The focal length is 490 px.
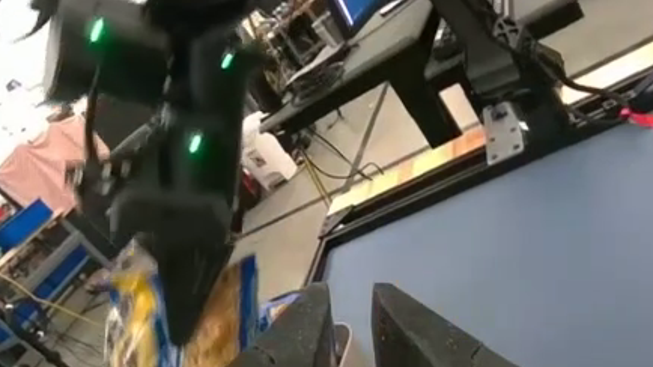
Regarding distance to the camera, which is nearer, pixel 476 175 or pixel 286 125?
pixel 476 175

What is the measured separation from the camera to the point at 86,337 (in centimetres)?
373.2

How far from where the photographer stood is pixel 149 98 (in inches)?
12.41

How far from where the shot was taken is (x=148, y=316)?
0.32 m

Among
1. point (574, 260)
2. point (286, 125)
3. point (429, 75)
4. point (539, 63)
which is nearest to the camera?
point (574, 260)

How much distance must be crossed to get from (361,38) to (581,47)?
2025 mm

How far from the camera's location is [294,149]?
4.48m

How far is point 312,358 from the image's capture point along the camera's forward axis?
0.223 feet

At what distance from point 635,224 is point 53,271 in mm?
5072

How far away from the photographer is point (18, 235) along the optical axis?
4303mm

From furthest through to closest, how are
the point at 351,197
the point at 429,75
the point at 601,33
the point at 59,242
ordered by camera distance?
1. the point at 59,242
2. the point at 601,33
3. the point at 429,75
4. the point at 351,197

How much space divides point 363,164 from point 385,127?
494mm

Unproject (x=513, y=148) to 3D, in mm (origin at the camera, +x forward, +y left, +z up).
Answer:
(664, -249, 46)

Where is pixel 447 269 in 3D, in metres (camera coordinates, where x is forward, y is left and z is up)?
(0.572, -0.141, -0.102)

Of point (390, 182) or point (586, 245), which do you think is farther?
point (390, 182)

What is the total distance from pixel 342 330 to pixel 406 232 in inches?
10.48

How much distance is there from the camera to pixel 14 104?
4.66m

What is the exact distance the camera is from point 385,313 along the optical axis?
0.09 m

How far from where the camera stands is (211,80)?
0.32 meters

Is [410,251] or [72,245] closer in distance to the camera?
[410,251]

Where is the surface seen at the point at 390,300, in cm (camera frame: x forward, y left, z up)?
(9.4, -1.2, -2.3)

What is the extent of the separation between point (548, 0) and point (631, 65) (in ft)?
0.97

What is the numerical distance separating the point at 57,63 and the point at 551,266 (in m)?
0.45
